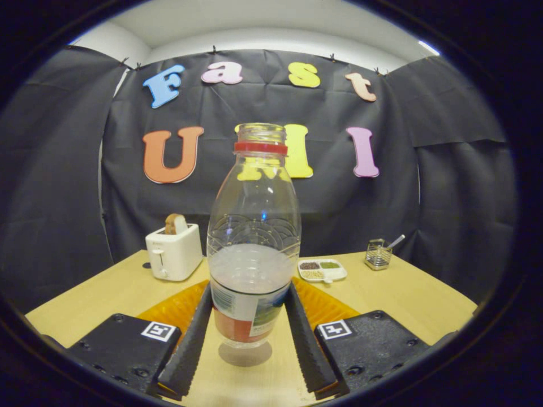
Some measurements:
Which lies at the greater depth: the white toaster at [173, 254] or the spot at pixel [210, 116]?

The spot at pixel [210, 116] is the farther one.

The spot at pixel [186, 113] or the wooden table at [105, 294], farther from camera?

The spot at pixel [186, 113].

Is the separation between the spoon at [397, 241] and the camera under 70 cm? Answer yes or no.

Yes

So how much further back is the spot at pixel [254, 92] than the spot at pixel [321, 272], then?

29.6 cm farther.

